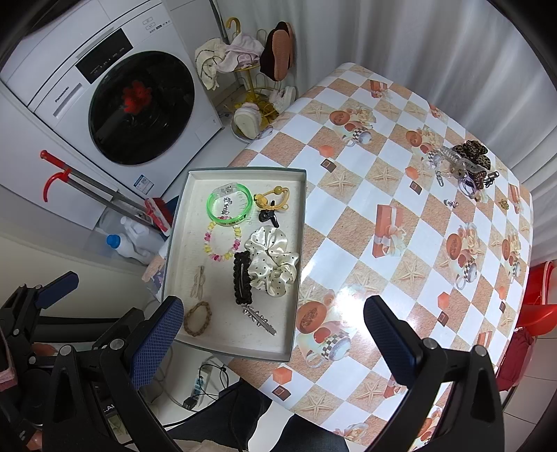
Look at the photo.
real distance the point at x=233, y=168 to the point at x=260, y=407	566 mm
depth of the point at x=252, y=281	301 mm
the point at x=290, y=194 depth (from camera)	353 mm
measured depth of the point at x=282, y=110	928 mm
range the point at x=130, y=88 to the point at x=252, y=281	792 mm
